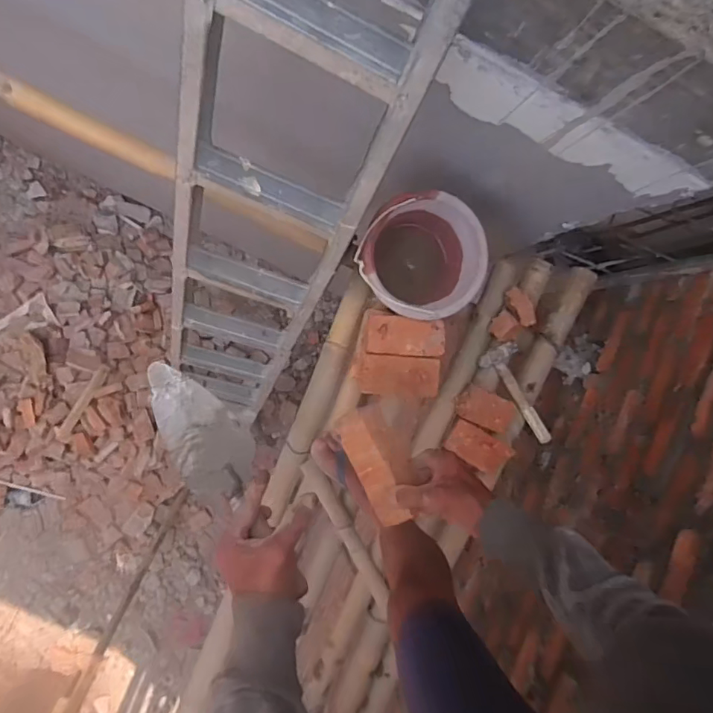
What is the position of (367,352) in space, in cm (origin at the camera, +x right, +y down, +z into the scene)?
(2.1, -0.8, 101.1)

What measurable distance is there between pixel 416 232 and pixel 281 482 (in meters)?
0.63

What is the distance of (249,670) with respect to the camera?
1.395 ft

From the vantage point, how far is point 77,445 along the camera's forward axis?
255.4 centimetres

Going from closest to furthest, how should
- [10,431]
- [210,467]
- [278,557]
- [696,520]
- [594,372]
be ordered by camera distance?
1. [278,557]
2. [210,467]
3. [696,520]
4. [594,372]
5. [10,431]

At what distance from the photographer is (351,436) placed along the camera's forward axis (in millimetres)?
650

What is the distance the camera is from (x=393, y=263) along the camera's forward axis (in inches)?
44.14

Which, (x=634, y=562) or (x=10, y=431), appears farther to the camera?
(x=10, y=431)

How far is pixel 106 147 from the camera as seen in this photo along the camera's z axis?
1.12 m

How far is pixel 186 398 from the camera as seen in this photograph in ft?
2.03

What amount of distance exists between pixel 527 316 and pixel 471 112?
46.8 cm

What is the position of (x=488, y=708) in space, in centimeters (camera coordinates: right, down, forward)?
(14.2, 38.2, 56.0)

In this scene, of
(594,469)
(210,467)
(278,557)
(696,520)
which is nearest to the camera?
(278,557)

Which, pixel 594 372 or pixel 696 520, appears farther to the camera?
pixel 594 372

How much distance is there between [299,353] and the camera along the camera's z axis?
2.80 metres

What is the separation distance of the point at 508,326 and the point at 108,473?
227.7cm

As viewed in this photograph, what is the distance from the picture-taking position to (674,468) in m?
0.91

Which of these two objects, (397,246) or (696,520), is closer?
(696,520)

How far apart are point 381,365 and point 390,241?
29.0 cm

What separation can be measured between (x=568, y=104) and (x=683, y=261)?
53.2cm

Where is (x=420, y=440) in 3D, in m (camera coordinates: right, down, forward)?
(0.145, 0.192, 1.166)

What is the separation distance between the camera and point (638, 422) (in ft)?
3.36

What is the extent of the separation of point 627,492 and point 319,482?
2.013 ft
